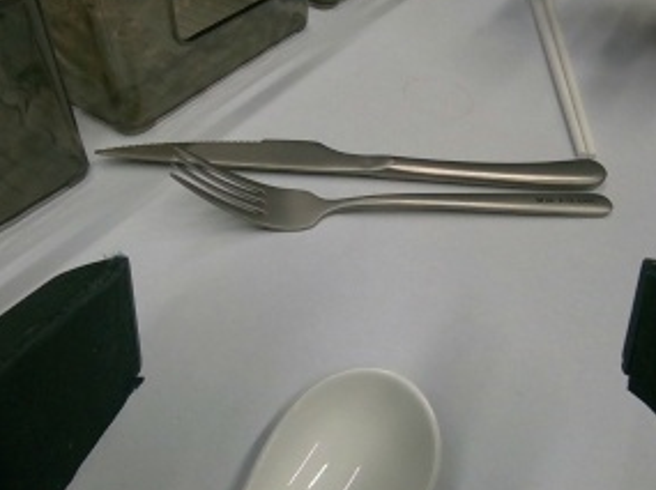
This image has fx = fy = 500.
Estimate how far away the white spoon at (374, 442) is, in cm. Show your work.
Real size ~ 5.0 cm
Edges: (265, 442), (440, 442)
Size in the image = 440 - 265 = 175 px
Depth = focal length * real size / size in the image = 500 * 5.0 / 175 = 14.3 cm
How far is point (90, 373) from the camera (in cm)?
7.2
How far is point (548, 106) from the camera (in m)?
0.285
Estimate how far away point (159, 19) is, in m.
0.217
